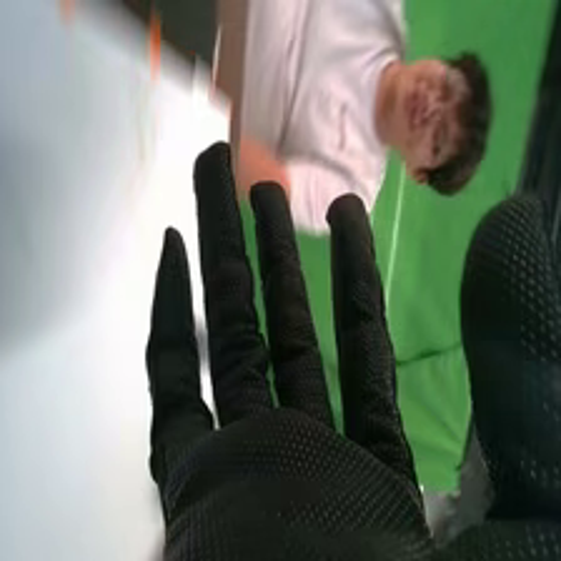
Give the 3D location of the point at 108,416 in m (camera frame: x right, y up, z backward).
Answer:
(-0.133, -0.059, -0.214)

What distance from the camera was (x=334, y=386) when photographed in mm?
1388

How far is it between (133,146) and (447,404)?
5.093 feet

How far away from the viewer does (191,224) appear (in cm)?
32.3

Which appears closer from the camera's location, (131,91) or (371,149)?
(131,91)

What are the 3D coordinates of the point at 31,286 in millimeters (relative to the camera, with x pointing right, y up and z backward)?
(-132, -2, -147)

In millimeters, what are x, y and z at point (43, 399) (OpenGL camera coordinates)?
(-136, -39, -159)

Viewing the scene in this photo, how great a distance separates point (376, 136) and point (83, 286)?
679mm

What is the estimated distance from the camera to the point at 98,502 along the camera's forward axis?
0.212 meters

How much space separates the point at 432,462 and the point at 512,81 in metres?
1.094

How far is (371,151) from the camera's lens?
28.47 inches

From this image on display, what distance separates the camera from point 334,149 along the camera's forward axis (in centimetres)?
71.5

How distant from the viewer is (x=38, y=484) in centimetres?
16.1

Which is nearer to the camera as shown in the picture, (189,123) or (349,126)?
(189,123)

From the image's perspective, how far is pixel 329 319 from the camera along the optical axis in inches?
54.14

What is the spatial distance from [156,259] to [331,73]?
1.843 feet

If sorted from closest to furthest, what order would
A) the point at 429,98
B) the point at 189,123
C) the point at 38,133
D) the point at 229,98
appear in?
the point at 38,133, the point at 189,123, the point at 229,98, the point at 429,98

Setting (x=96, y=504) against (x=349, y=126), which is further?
(x=349, y=126)

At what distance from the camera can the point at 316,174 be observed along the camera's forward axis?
0.707 meters

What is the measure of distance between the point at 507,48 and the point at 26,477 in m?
1.749

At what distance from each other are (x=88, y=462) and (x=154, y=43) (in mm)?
183

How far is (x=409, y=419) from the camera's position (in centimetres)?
141.8

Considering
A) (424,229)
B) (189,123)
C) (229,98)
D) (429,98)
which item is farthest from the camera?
(424,229)
